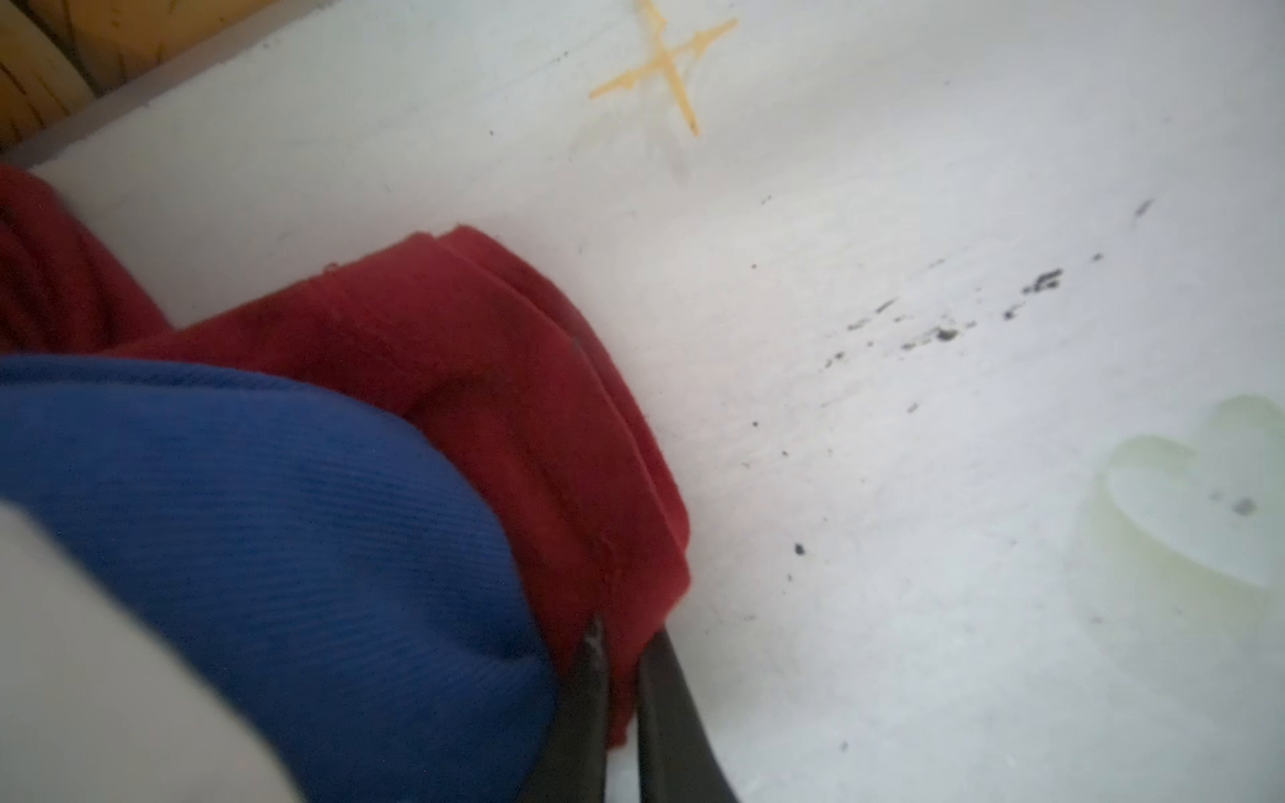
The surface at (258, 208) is 0 millimeters above the table.
